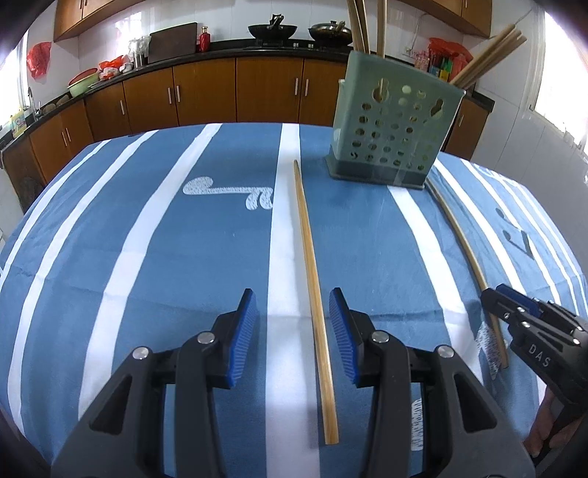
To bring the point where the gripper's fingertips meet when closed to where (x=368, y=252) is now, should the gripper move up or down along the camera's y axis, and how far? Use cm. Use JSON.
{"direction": "up", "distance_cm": 2.5}

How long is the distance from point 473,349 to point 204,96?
150.0cm

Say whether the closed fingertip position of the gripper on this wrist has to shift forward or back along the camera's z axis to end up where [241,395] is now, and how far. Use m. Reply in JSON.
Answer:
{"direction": "back", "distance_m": 0.029}

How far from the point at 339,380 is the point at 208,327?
0.086 m

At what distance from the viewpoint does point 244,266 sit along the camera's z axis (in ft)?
0.529

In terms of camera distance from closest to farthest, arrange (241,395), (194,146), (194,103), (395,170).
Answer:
1. (241,395)
2. (395,170)
3. (194,146)
4. (194,103)

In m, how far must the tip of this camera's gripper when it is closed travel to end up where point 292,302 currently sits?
0.016

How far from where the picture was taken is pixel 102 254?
152 millimetres

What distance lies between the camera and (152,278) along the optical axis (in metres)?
0.145

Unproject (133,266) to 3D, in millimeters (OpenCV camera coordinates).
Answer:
(-131, 21, 150)

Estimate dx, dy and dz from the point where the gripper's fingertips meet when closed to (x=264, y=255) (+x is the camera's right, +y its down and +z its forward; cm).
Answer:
(-2.2, -2.3, 3.9)

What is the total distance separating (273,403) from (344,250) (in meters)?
0.126

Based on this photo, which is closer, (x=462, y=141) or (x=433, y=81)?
(x=433, y=81)

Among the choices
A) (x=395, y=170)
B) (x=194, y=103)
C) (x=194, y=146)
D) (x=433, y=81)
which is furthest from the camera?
(x=194, y=103)

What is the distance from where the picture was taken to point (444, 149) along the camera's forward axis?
4.622 feet

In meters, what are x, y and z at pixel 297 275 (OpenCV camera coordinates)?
(0.002, 0.026, 0.160)

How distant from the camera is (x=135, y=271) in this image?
0.147 meters

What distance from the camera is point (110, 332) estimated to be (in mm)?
110

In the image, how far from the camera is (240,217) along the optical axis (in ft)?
0.643

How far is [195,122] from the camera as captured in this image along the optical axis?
119.1cm

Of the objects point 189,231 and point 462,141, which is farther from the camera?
point 462,141

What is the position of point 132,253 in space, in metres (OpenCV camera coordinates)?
(-0.138, 0.012, 0.157)

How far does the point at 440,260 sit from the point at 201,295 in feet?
0.673

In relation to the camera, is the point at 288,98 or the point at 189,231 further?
the point at 288,98

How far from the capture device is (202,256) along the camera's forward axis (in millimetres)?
164

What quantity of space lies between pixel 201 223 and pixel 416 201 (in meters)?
0.235

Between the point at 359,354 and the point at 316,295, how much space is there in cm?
7.6
